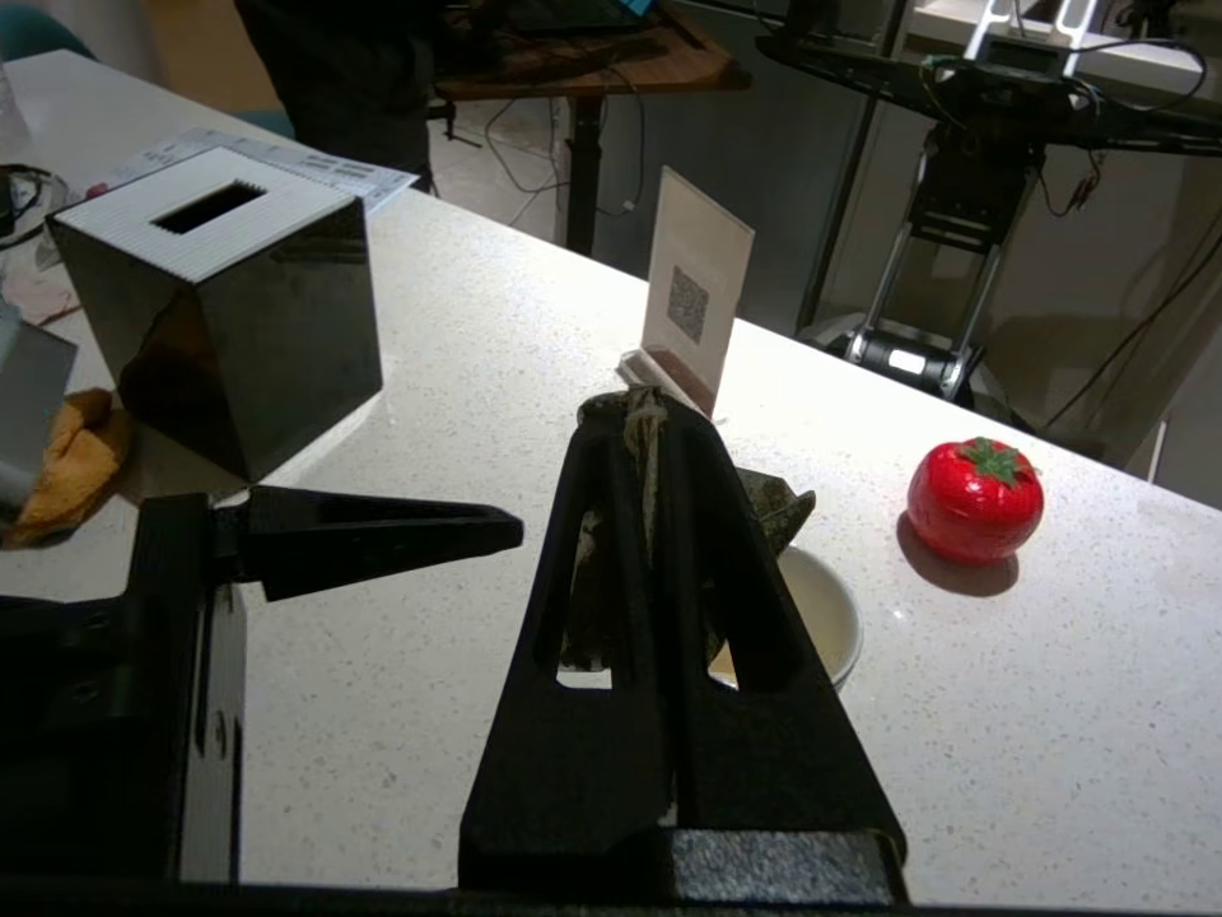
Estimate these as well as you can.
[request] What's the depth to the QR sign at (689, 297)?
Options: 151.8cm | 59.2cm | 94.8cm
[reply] 59.2cm
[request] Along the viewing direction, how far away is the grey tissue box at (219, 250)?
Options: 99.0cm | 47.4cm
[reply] 47.4cm
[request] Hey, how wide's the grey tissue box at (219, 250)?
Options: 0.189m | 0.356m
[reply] 0.189m
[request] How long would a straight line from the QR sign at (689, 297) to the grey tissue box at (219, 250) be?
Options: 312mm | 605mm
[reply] 312mm
